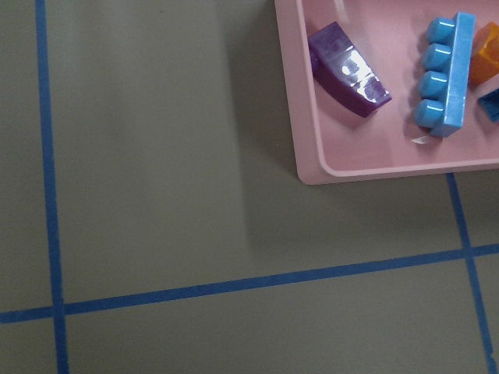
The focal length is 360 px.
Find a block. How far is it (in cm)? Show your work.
Location: (442, 86)
Endpoints: (436, 136), (450, 20)
Apparent size = √((450 - 436)² + (136 - 20)²) = 117 px
Real size ≈ 12.1 cm
Distance from the camera = focal length · real size / apparent size = 360 · 12.1 / 117 = 37.2 cm
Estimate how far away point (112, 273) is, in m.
0.333
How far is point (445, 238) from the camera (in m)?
0.368
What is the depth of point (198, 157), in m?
0.355
